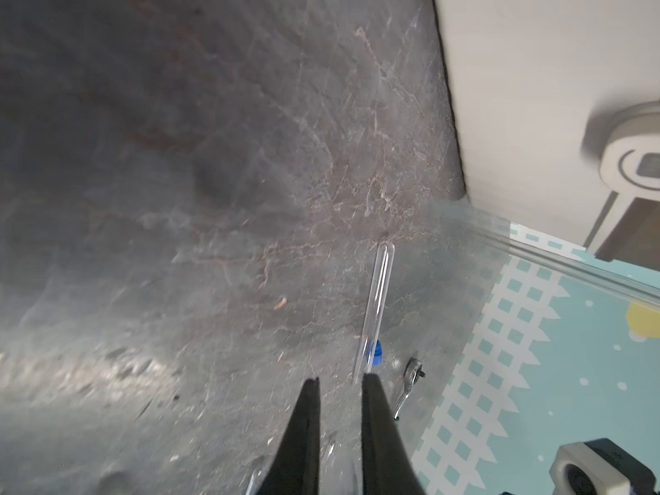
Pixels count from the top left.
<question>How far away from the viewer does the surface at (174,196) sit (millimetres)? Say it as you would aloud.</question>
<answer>one hundred four millimetres</answer>
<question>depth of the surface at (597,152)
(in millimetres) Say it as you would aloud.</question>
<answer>one hundred sixty-eight millimetres</answer>
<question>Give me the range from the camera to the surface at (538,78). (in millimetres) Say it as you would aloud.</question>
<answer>one hundred fifty-four millimetres</answer>
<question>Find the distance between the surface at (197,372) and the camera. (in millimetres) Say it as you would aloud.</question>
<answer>one hundred forty millimetres</answer>
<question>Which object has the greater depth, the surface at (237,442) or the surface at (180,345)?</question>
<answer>the surface at (237,442)</answer>
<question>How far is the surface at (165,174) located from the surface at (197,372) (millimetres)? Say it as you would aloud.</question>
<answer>ninety-one millimetres</answer>
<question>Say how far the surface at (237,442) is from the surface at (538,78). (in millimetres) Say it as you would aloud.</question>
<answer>two hundred seventy-seven millimetres</answer>
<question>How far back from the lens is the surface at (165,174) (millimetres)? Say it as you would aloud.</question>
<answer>one hundred millimetres</answer>
